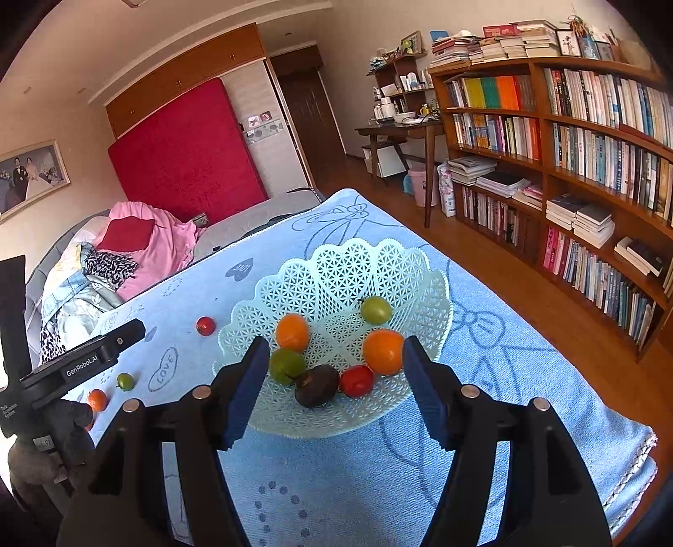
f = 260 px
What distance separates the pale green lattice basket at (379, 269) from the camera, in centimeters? 27.5 centimeters
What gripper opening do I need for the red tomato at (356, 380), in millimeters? 27 millimeters
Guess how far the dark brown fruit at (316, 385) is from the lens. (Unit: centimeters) 19.0 centimeters
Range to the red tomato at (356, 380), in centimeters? 18.6 centimeters
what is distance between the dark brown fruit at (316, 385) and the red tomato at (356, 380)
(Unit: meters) 0.032 meters
